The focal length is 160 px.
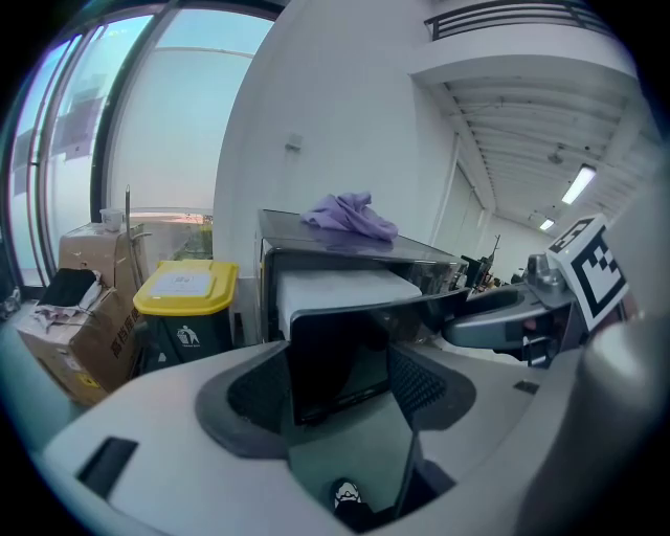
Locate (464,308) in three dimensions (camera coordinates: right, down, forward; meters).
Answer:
(0.158, 0.053, 0.164)

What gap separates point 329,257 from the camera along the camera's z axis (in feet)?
0.552

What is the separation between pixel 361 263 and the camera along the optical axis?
8.00 inches

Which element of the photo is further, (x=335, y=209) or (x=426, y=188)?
(x=426, y=188)

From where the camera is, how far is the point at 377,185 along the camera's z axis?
1.139 meters

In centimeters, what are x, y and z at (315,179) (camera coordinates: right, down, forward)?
(-13.9, -52.4, 87.5)

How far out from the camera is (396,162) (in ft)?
3.765

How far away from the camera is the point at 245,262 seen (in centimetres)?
81.7

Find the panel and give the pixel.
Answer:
(341, 362)

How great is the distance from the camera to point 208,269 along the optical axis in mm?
567

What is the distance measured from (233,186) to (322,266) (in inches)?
31.53

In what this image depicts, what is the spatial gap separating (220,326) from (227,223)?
0.516 metres

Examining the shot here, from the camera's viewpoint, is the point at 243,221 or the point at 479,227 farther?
the point at 479,227

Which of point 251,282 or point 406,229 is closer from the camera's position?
point 251,282

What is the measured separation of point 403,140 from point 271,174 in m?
1.151

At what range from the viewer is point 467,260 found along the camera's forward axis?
2.424 metres

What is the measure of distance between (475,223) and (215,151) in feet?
18.200

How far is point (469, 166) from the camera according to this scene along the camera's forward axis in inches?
82.94
